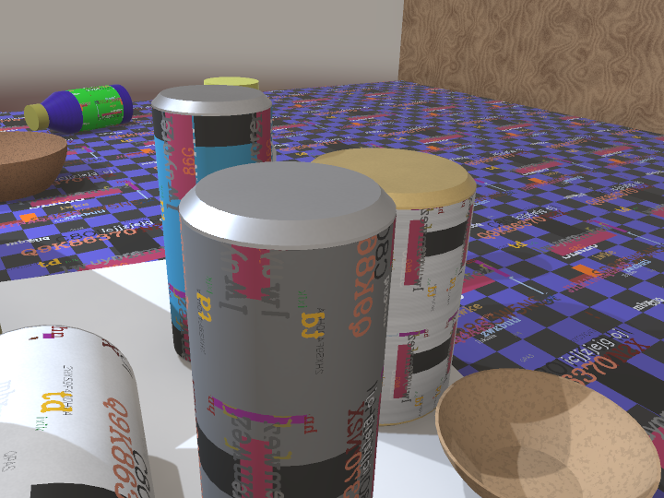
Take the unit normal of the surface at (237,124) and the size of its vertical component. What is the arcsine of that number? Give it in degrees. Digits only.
0

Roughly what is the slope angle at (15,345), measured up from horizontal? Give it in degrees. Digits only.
7

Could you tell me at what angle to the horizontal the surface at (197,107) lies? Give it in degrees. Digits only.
45

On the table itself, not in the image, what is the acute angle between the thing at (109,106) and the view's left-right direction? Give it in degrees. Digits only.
55

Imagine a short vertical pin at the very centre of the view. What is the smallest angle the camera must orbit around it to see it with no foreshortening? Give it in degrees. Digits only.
24

